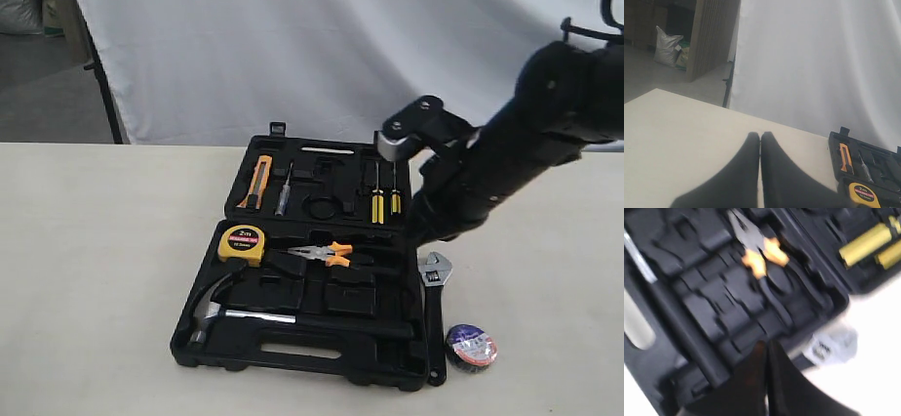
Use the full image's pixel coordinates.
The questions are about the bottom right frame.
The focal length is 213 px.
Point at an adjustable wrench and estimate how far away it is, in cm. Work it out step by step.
Position in the image: (831, 346)
Opposite edges: (824, 331), (838, 363)
Size in pixels = √((838 − 824)² + (363 − 331)²) = 35 px
Real size ≈ 3.7 cm
Distance from the camera = focal length × real size ÷ size in pixels = 213 × 3.7 ÷ 35 = 22.5 cm
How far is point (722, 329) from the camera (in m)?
0.215
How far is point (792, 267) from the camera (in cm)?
22.7
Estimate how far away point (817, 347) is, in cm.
22.8
